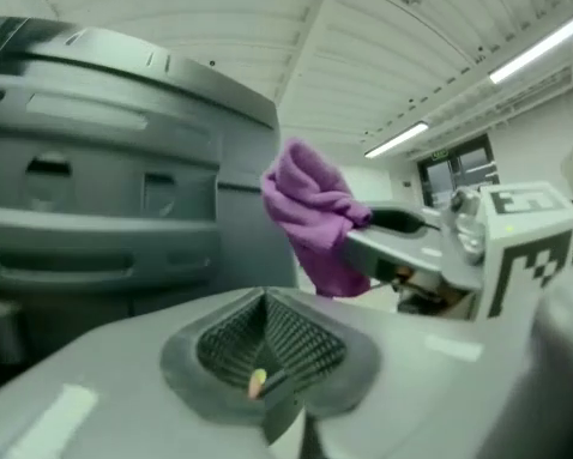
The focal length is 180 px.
[request] Where along the depth axis is point (366, 164), counting from the camera (feet)?
[reply] 11.6 ft
[request] How far away does point (265, 66) sit from the point where this was shot (feet)?
[reply] 4.3 ft
[request] Depth-wise, which is further back, point (381, 221) or point (356, 140)?
[reply] Point (356, 140)
